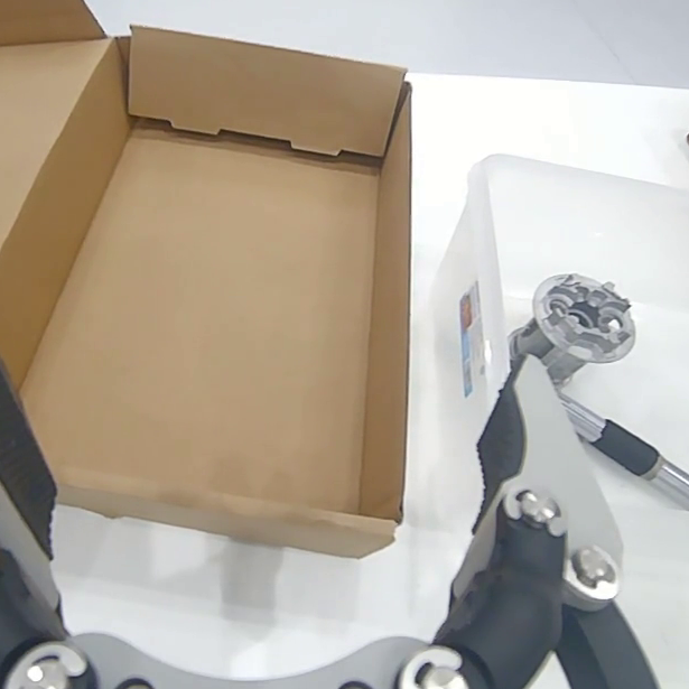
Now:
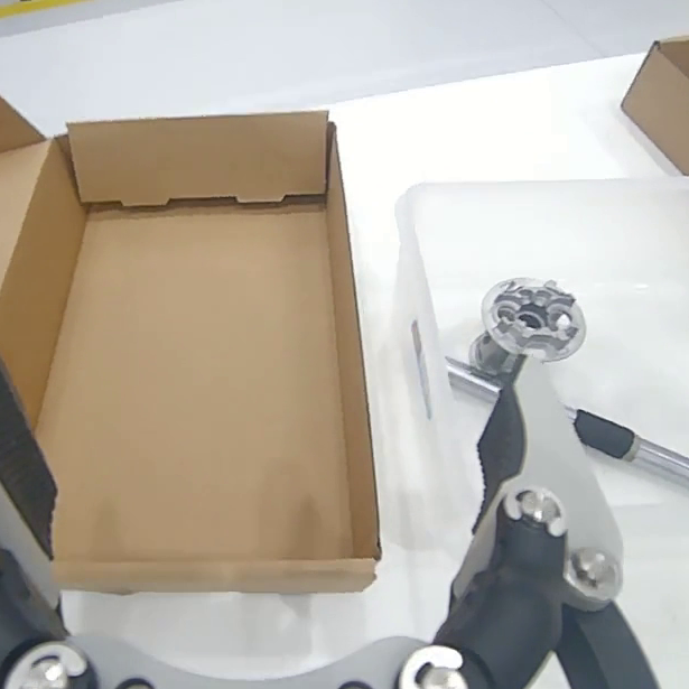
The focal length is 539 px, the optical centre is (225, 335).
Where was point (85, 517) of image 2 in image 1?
[83, 433]
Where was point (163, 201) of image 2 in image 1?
[214, 130]
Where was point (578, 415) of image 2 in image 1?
[606, 425]
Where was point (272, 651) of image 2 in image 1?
[259, 603]
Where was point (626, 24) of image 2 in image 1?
[678, 76]
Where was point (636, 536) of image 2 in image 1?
[643, 554]
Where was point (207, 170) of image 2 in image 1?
[269, 107]
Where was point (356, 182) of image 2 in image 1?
[415, 154]
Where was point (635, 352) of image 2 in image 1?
[667, 375]
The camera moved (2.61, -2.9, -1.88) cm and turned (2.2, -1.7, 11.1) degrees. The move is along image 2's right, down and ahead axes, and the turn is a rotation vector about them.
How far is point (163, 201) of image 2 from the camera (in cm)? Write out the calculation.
Match in image 1: (214, 130)
Lens distortion: small
Without the rotation = (214, 130) rotated by (-2.2, 1.7, -11.1) degrees = (193, 158)
Disparity in y = 158 - 201 = -43 px
Pixels from centre = 158 - 335 = -177 px
Depth = (focal length · move down - pixels from centre · move ahead) / disparity = (539 · (-2.9) - (-177) · (-1.88)) / (-43) = (-1563.1 - 332.76) / (-43) = -1895.86 / (-43) = 44.1 cm
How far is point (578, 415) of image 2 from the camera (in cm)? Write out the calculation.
Match in image 1: (606, 425)
Lens distortion: too large to triangulate
Depth by eye ≈ 31.3 cm
